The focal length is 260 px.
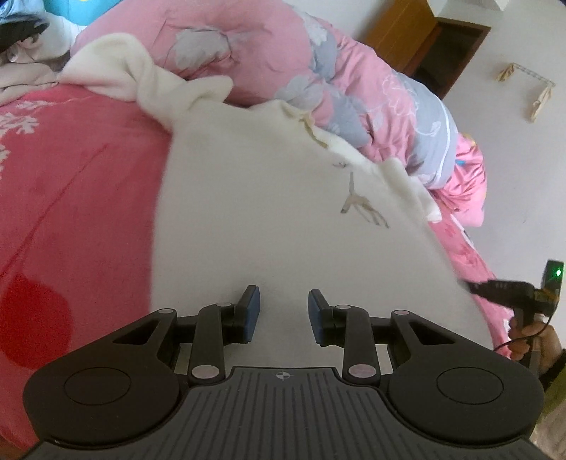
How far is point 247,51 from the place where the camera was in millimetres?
361

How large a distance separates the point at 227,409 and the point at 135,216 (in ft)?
0.489

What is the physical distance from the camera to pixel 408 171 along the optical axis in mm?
700

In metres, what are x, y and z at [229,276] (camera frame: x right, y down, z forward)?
(-0.033, 0.026, 0.154)

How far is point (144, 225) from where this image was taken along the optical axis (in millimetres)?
157

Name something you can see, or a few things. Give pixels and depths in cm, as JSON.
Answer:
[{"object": "pink bed cover", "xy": [71, 198], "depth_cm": 13.3}, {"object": "wooden cabinet", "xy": [432, 39], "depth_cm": 182.1}]

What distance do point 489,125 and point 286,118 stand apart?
1.799 m

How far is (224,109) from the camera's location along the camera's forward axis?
0.926 ft

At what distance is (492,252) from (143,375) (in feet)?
5.677

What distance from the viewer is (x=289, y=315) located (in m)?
0.156

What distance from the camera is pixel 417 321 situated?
8.4 centimetres

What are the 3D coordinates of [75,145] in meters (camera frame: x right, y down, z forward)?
(-0.180, -0.076, 0.163)

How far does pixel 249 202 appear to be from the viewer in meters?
0.209

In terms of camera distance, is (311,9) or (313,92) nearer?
(313,92)

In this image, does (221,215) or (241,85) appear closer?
(221,215)

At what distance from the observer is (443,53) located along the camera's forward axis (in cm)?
177.6

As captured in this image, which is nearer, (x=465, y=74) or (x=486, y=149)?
(x=486, y=149)

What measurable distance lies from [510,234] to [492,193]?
29.7cm
